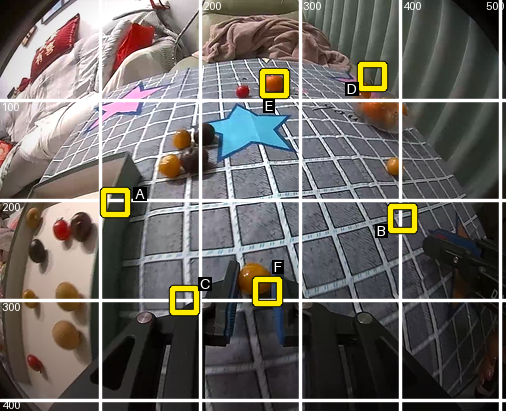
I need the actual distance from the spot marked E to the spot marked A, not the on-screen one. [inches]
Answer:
around 12 in
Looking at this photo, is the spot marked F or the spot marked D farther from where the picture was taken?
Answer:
the spot marked D
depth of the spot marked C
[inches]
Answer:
around 5 in
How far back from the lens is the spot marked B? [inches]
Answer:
around 6 in
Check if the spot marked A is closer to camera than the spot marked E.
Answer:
yes
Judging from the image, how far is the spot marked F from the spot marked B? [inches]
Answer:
around 6 in
